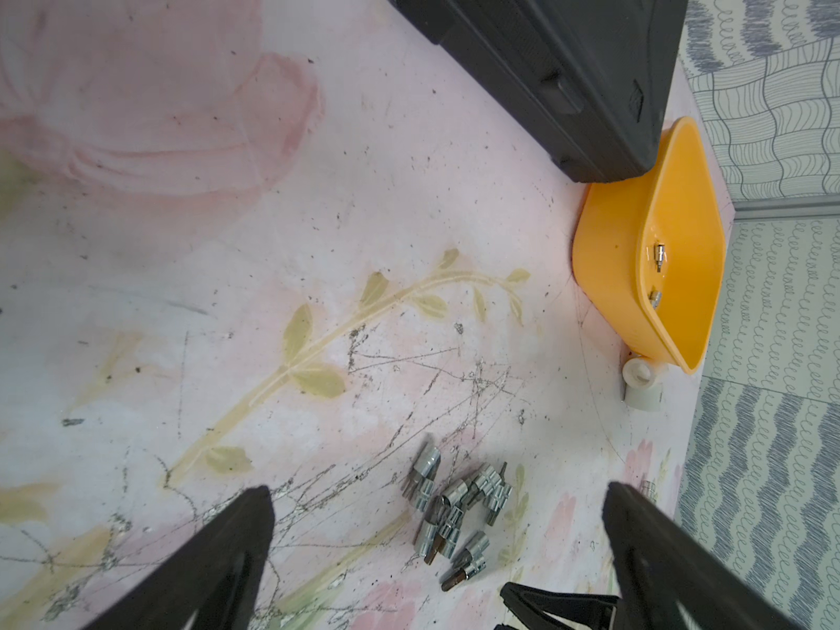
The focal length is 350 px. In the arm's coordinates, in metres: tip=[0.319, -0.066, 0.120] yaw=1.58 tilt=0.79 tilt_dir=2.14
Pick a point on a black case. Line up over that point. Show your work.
Black case: at (576, 62)
Where the gripper would land: (301, 404)
Offset right in the picture ≈ 0.125 m
Offset up in the picture ≈ 0.163 m
Picture right, in the arm's axes = (cos(yaw), sin(yaw)) = (cos(1.58), sin(1.58)) = (-0.009, 1.000)
Picture up, in the arm's axes = (-sin(yaw), cos(yaw)) = (-1.000, -0.009)
Move = offset right * picture right + offset up * picture up = 0.125 * (-0.009, 1.000) + 0.163 * (-1.000, -0.009) = (-0.164, 0.124) m
Goal = tip + move = (0.319, -0.066) + (-0.164, 0.124) = (0.155, 0.058) m
Length of the move = sqrt((-0.164)^2 + 0.124^2) = 0.206 m
Lined up before the move (within 0.02 m)? 0.206 >= 0.02, so no
